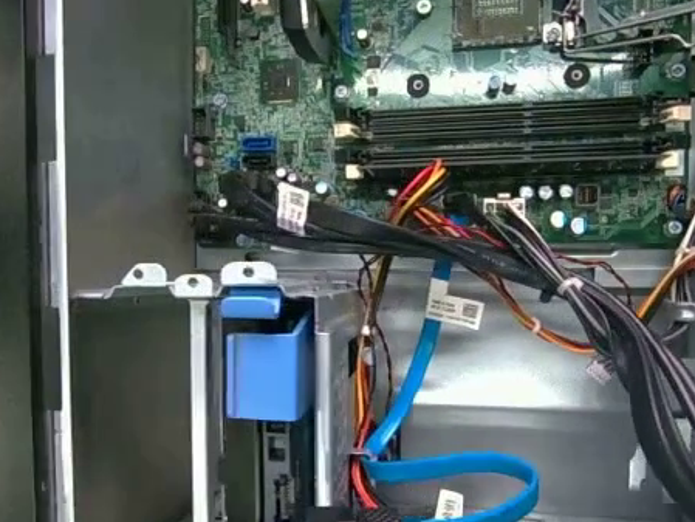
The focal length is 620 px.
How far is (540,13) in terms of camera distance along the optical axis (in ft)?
1.004

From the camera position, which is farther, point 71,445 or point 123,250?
point 123,250

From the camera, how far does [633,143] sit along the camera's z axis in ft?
0.960

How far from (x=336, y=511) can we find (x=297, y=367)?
4.5 cm

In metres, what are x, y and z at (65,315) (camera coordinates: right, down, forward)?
(-0.086, 0.016, 0.182)

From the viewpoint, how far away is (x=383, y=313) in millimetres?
332

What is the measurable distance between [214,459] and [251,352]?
38 mm

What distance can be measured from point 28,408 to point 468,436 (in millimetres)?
224

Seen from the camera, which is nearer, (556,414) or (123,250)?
(123,250)

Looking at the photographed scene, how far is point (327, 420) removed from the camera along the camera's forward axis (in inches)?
7.47

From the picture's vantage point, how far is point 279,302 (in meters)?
0.181

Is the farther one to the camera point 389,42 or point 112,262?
point 389,42

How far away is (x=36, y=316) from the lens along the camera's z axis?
179mm

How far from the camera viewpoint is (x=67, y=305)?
0.182 meters

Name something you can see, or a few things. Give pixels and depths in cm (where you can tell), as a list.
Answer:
- small white tags (454, 309): 27.2 cm
- cables (618, 333)

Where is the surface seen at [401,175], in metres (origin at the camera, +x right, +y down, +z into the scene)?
(0.026, -0.041, 0.303)

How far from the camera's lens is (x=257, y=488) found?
187mm

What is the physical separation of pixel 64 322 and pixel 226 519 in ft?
0.261
